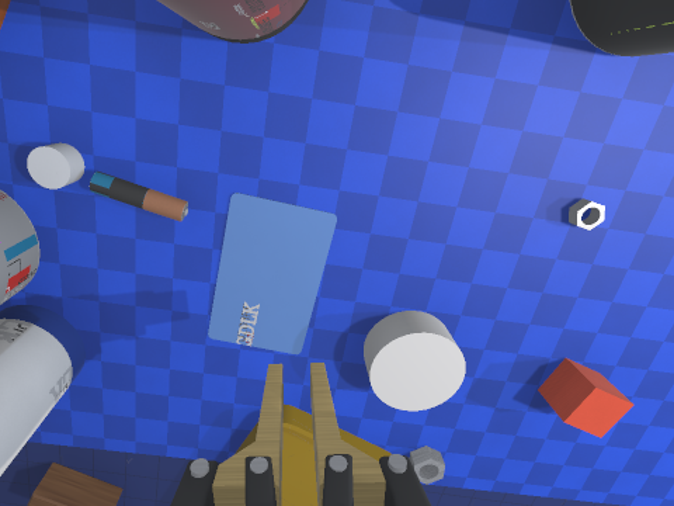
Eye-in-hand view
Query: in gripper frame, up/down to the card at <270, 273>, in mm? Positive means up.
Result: 9
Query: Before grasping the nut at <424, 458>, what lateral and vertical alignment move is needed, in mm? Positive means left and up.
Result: [-81, -114]
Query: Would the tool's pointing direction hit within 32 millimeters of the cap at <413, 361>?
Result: Nope.
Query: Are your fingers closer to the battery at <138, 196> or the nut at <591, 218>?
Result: battery
